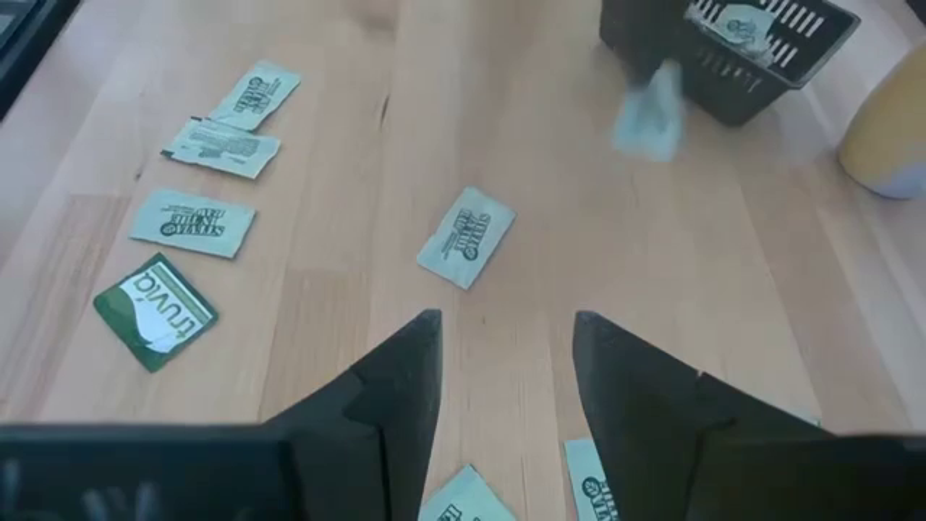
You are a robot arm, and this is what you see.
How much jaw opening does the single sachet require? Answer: About 4 cm
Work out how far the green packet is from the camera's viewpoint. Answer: About 23 cm
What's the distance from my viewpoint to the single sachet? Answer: About 27 cm
